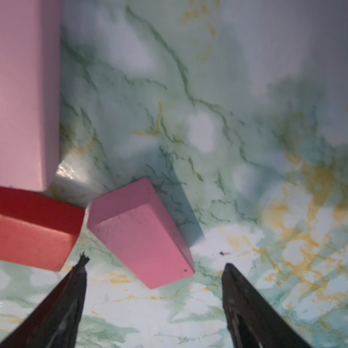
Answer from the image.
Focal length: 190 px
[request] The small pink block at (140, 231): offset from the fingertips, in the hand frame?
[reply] Left by 0.4 centimeters, up by 2.7 centimeters and back by 0.1 centimeters.
